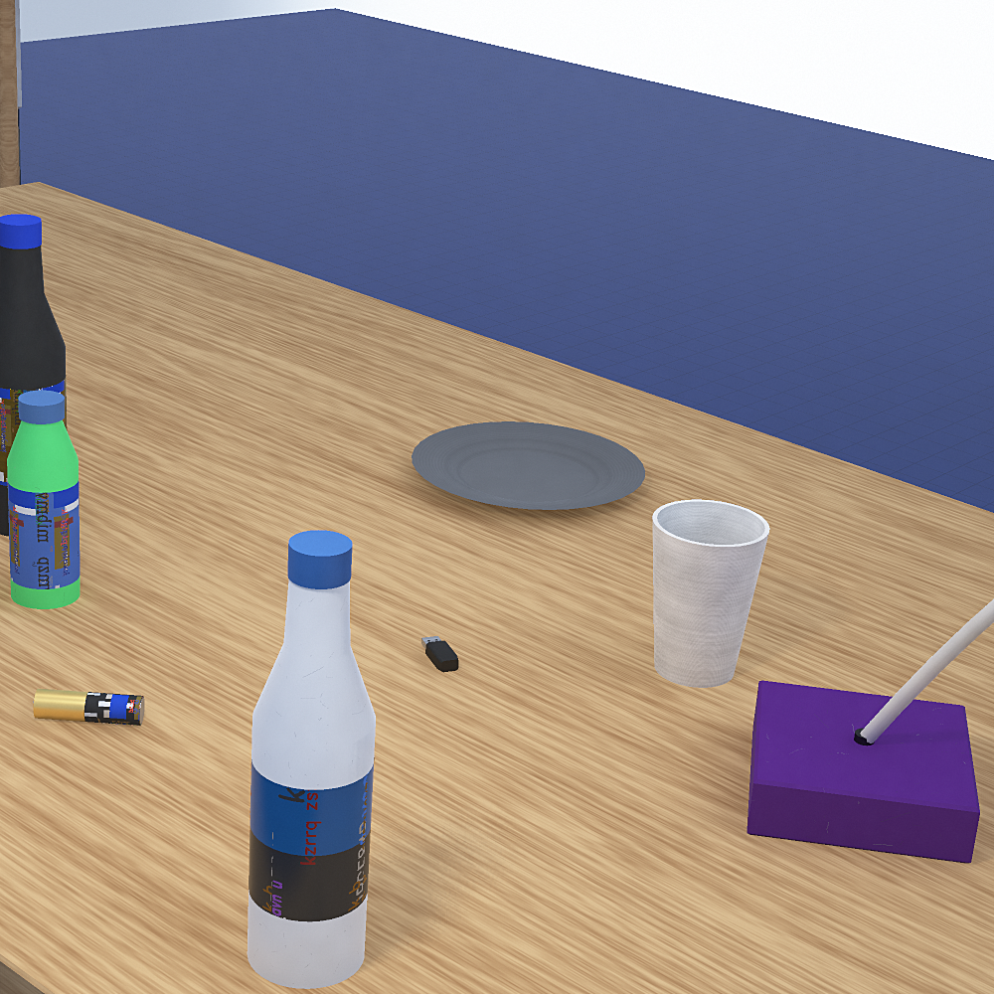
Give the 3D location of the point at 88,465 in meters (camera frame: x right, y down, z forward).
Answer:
(-0.325, -0.025, 1.628)

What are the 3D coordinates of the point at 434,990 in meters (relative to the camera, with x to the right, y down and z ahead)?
(-0.031, 0.248, 1.026)

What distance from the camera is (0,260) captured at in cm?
143.5

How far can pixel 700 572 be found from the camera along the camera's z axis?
4.280 ft

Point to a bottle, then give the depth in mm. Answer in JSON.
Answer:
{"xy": [43, 506], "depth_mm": 1360}

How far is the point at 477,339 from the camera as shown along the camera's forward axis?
6.518 ft

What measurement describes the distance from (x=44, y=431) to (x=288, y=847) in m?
0.462

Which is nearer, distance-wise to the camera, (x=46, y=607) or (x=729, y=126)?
(x=46, y=607)

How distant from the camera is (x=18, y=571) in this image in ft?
4.536

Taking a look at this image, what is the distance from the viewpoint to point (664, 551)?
1315mm

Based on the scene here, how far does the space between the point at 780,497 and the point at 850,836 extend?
52.9 cm

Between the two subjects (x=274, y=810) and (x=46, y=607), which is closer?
(x=274, y=810)

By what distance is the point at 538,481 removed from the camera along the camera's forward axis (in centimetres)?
164.9

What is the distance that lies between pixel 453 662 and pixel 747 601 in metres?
0.196

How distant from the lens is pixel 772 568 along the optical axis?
153.2 cm

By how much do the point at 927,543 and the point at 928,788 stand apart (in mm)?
453

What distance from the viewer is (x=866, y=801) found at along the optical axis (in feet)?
3.809

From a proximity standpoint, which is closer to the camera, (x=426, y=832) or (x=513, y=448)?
(x=426, y=832)

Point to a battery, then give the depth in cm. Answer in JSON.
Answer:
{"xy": [88, 707], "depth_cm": 124.1}
